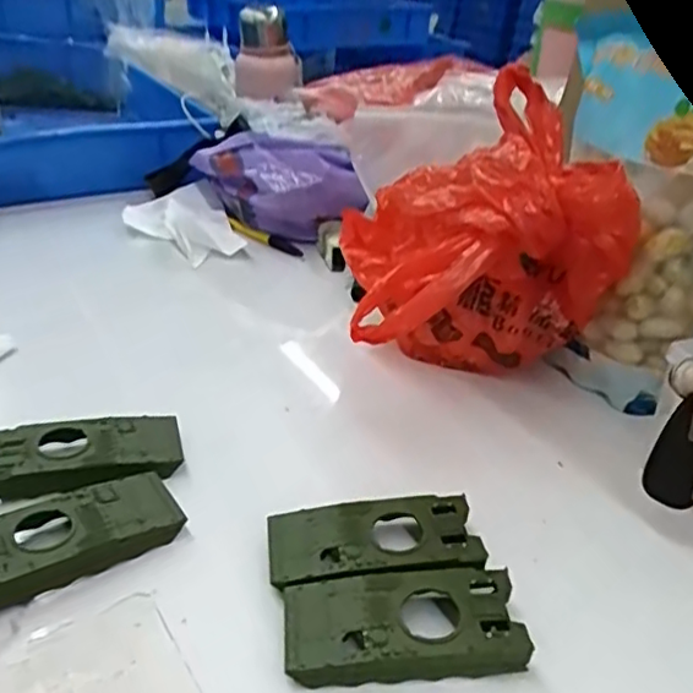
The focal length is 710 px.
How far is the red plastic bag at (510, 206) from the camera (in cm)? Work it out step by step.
Opposite edges: (403, 353), (618, 161)
Physical size ≈ 19.0 cm
Apparent size = √((618 − 403)² + (353 − 161)²) = 288 px
Distance from the camera = focal length × physical size ÷ apparent size = 710 × 19.0 ÷ 288 = 46.8 cm
